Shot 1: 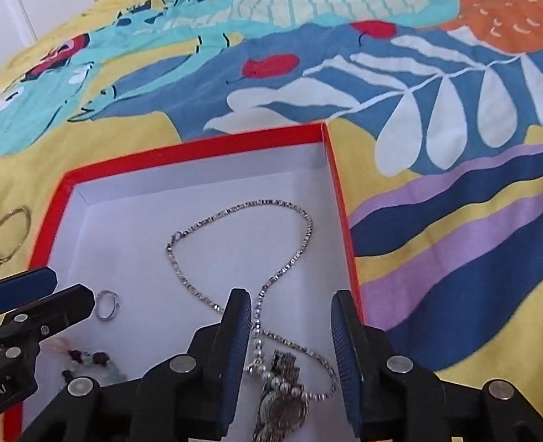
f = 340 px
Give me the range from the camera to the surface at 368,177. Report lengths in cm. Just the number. 22.1
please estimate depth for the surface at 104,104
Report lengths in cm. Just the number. 37.0
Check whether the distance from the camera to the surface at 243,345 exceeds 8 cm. Yes
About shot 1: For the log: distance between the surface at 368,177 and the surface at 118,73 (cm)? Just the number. 39.3
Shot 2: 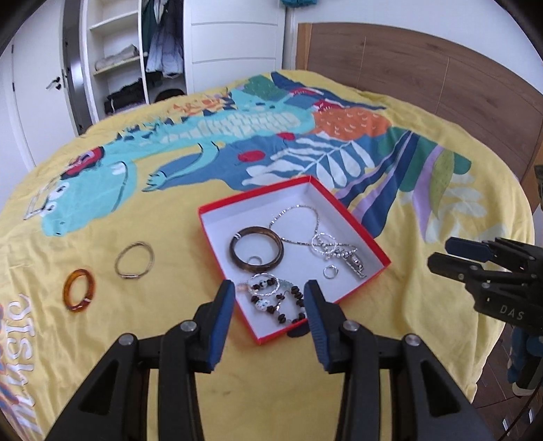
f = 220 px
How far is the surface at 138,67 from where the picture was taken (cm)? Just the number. 111.6
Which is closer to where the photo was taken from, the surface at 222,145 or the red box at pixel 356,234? red box at pixel 356,234
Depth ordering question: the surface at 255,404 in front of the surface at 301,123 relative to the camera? Yes
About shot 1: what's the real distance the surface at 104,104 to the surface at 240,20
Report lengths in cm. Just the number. 22.5
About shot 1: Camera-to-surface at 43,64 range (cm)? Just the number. 60.3
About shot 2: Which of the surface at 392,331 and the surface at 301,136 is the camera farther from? surface at 301,136
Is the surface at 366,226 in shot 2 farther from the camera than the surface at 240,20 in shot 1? No
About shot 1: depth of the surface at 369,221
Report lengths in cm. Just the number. 20.1
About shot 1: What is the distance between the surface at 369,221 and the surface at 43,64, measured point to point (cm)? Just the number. 80.3
